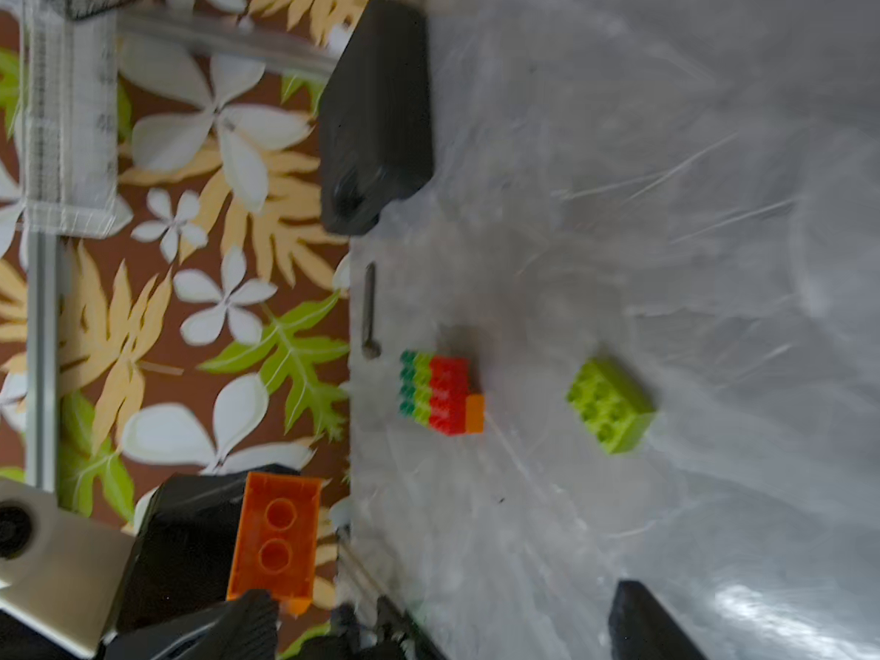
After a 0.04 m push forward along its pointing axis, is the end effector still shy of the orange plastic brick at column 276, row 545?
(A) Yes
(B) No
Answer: (A)
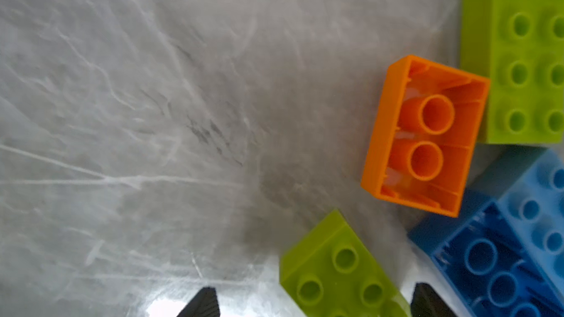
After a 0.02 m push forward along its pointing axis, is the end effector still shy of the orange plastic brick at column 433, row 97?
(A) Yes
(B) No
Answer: (A)
